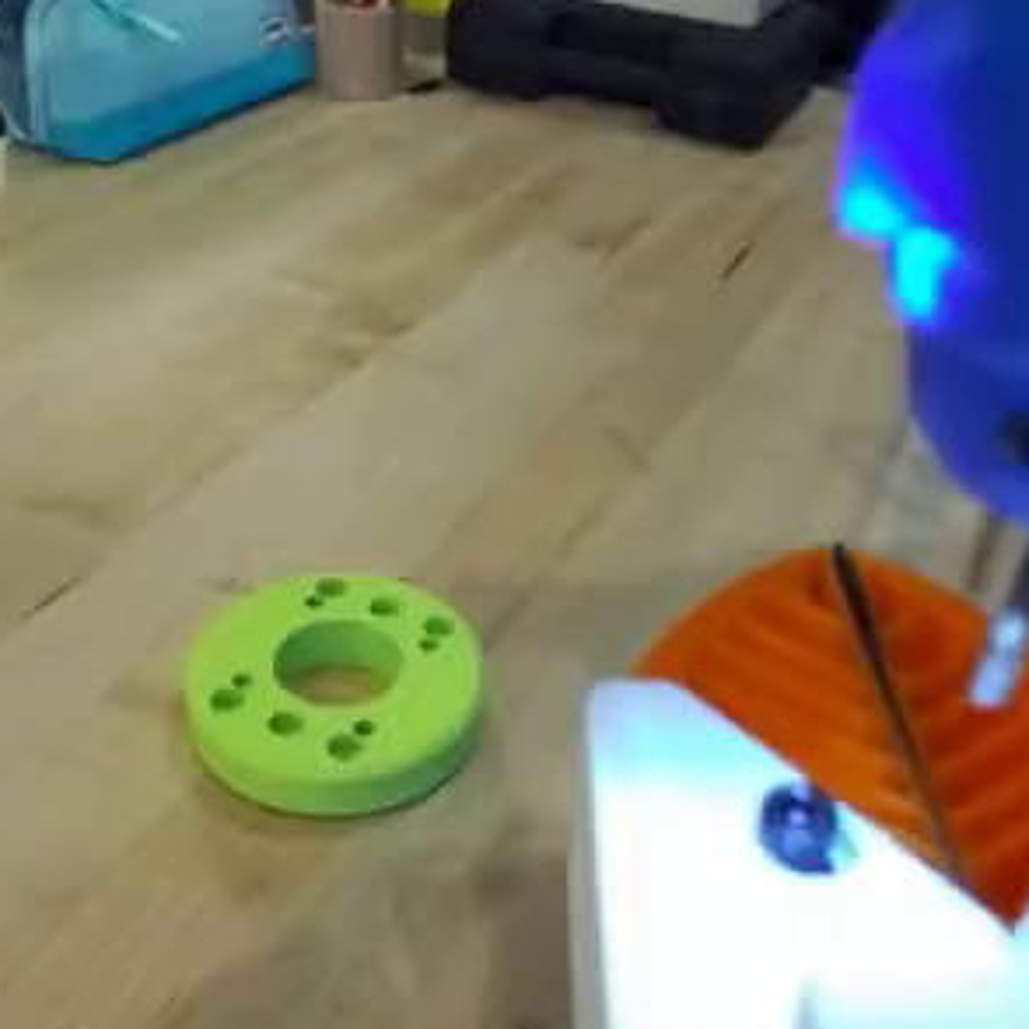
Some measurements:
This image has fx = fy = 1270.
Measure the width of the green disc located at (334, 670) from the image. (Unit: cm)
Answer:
8.5 cm
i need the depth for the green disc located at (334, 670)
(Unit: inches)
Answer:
15.7 in
